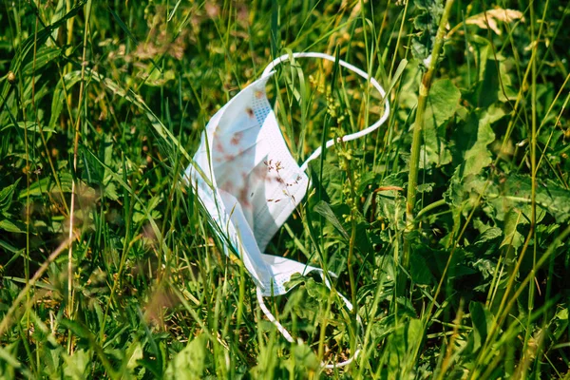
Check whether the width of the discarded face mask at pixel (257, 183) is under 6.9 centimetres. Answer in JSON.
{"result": false}

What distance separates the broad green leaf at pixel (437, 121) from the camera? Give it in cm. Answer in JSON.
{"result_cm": 74.2}

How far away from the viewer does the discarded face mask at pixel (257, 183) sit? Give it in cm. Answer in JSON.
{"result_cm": 74.9}

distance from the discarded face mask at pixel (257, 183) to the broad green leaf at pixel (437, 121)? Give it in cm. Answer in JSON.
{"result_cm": 14.3}

